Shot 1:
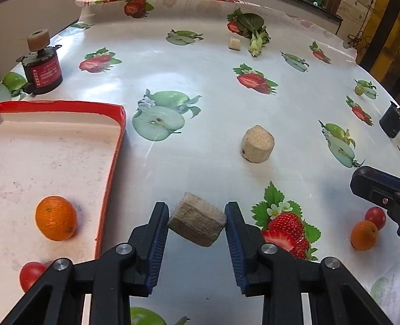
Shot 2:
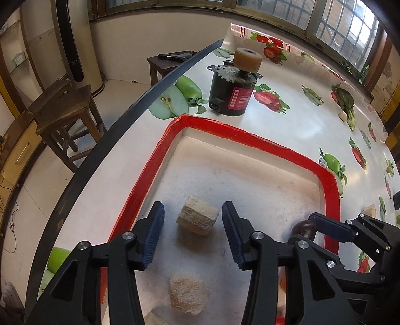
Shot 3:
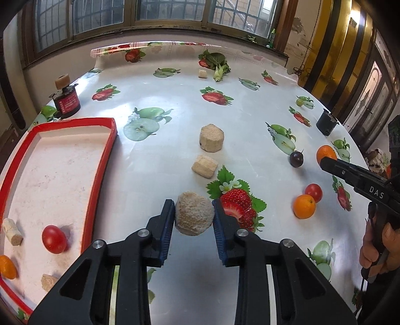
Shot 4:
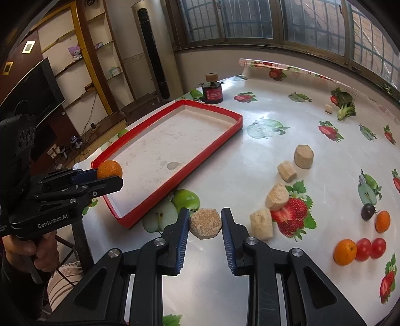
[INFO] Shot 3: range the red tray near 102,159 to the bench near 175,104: 19 centimetres
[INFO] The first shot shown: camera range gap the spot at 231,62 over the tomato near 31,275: 26 centimetres
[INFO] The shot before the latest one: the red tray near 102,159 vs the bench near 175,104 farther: the bench
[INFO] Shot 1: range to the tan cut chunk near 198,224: 11 centimetres
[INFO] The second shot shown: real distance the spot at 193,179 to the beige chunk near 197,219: 5 centimetres
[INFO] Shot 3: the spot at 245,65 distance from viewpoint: 49 centimetres
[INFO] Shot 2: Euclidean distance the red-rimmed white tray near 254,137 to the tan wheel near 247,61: 9 centimetres
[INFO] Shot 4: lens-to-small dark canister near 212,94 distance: 40 centimetres
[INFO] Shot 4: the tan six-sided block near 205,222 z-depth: 11 centimetres
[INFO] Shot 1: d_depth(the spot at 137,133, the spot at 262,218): 4 centimetres
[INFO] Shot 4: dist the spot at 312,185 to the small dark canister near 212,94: 35 centimetres
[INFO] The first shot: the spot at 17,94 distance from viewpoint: 23 centimetres
